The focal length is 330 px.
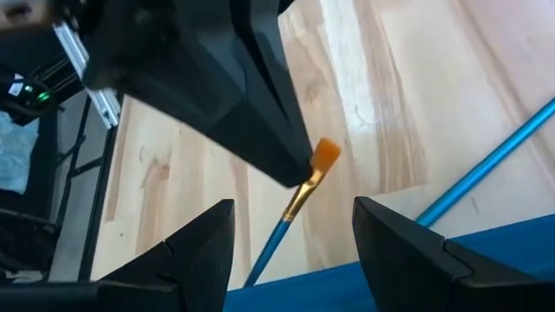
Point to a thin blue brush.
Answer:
[289, 215]

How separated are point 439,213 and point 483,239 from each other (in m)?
0.070

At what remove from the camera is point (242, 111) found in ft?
0.327

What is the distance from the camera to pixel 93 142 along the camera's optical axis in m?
2.156

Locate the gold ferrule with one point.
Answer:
[303, 195]

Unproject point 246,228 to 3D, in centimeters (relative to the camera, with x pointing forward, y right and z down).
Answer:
(25.0, -2.4, 5.5)

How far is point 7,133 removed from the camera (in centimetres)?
199.0

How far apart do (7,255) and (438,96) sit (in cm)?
211.5

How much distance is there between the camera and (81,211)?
1.881m

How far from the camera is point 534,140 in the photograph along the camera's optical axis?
0.592 ft

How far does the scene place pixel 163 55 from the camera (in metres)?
0.098

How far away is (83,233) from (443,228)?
2.021 meters

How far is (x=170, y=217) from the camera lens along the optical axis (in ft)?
0.964

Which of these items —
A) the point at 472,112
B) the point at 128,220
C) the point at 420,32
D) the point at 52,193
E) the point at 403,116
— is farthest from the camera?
the point at 52,193

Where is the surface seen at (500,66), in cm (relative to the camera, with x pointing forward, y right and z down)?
(20.6, 13.8, -5.5)

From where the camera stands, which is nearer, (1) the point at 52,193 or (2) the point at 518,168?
(2) the point at 518,168

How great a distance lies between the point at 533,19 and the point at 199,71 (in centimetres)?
22.1

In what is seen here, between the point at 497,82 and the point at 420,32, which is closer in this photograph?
the point at 497,82

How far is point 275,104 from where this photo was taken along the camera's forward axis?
10.5 cm
